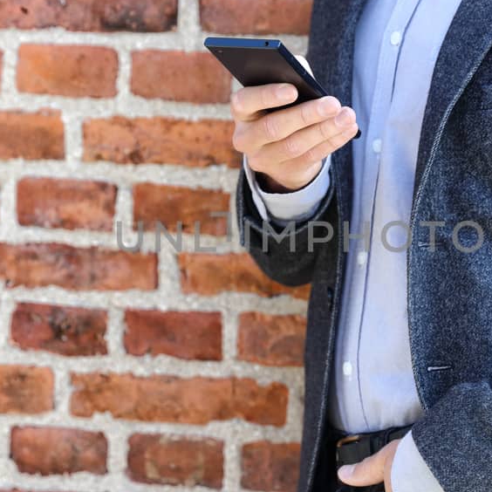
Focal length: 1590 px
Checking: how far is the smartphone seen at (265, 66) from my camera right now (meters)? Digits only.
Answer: 1.223
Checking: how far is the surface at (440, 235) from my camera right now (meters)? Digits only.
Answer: 1.312
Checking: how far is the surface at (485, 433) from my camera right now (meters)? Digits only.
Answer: 1.217
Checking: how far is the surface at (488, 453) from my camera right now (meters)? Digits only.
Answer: 1.215
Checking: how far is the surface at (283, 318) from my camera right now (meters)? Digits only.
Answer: 1.646
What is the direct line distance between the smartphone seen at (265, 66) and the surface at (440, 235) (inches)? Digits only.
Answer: 8.4
